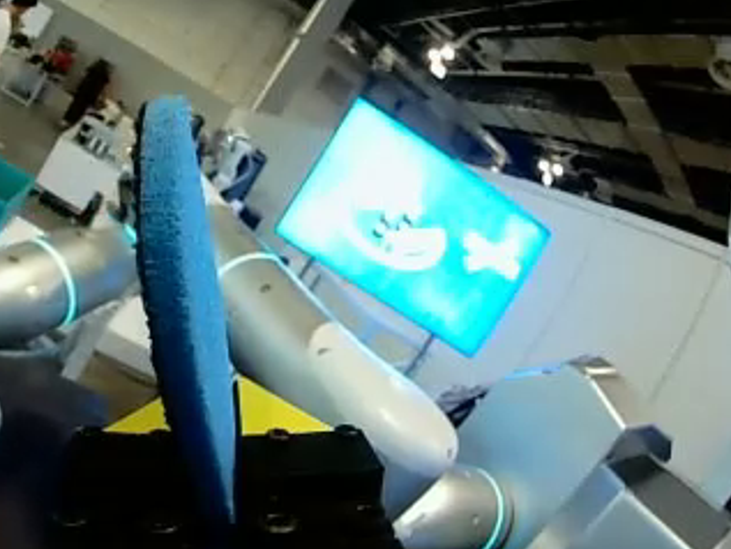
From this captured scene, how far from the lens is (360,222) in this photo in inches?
77.79

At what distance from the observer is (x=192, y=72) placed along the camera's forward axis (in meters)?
6.564

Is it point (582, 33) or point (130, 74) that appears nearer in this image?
point (582, 33)

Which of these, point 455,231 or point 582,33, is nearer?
point 455,231

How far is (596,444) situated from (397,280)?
1617 millimetres

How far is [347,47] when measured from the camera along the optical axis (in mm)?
7075

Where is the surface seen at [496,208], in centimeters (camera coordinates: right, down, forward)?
(56.6, -25.5, 201.5)

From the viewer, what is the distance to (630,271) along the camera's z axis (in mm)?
2572

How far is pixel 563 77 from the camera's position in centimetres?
593.2

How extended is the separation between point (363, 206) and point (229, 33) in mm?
6050

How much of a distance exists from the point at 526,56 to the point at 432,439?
6.838m

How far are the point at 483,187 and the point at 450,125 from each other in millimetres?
6266

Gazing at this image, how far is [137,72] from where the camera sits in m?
6.242

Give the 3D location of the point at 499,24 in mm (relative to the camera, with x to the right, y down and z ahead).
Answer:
(1971, -3144, 5746)

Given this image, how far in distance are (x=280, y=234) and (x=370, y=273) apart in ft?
1.327

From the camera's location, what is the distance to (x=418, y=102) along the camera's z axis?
7606 millimetres

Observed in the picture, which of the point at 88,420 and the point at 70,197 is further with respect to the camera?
the point at 70,197

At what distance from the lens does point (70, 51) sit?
227.61 inches

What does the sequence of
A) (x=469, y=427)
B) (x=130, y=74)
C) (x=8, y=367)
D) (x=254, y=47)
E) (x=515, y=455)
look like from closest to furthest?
(x=515, y=455) < (x=469, y=427) < (x=8, y=367) < (x=130, y=74) < (x=254, y=47)

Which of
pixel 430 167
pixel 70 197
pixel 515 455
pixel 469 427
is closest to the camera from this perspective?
pixel 515 455

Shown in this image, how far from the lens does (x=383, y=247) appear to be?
2008 millimetres

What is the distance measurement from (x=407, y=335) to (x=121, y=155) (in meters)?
2.864

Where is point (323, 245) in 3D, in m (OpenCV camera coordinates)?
(-0.169, -0.117, 1.982)
